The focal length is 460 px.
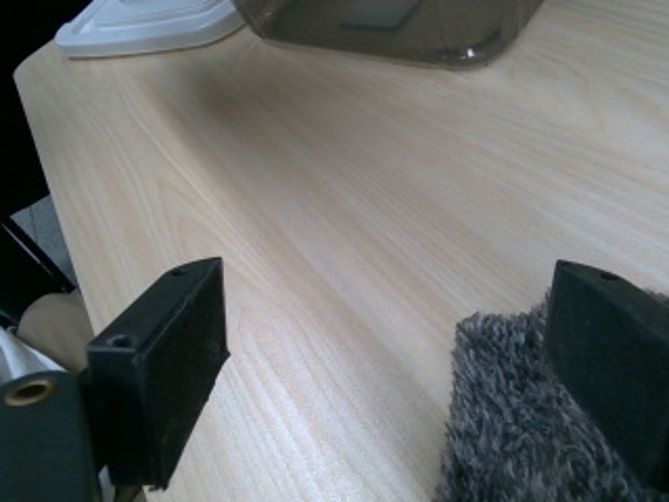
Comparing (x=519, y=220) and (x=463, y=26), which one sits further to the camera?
(x=463, y=26)

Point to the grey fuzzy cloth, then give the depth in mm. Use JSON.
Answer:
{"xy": [569, 419], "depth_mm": 114}

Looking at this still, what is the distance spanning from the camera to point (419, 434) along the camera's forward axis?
15.0cm

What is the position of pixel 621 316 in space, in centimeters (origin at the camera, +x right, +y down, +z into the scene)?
(4.7, 1.1, 7.3)

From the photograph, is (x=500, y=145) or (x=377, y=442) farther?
(x=500, y=145)

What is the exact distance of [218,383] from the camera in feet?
0.615

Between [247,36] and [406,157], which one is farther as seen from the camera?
[247,36]

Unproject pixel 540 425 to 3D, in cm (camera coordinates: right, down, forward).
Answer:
(5.6, 4.8, 12.3)

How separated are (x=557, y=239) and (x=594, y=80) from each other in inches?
3.39

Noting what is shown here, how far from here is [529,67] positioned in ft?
0.721

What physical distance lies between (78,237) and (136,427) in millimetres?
247

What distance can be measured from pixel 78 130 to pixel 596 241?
35.9 cm

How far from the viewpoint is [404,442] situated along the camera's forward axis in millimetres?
150

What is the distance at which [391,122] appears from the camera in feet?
0.767

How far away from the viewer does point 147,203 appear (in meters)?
0.270

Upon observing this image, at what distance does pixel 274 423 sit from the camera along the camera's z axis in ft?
0.557

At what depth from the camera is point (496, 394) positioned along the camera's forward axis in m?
0.132

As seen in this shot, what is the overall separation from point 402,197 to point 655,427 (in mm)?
149
